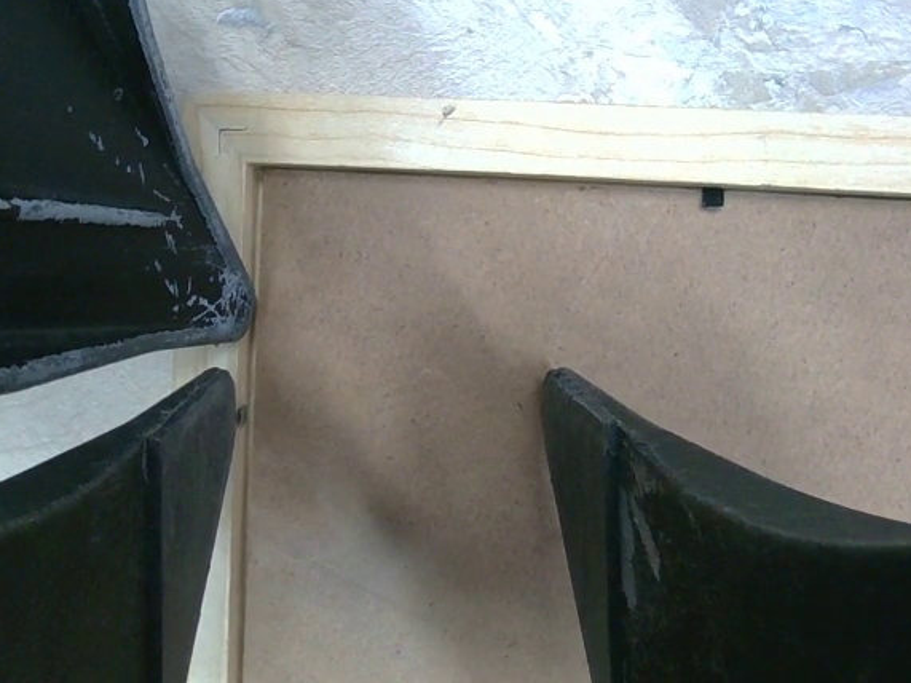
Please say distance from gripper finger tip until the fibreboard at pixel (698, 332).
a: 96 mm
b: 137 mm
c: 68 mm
c
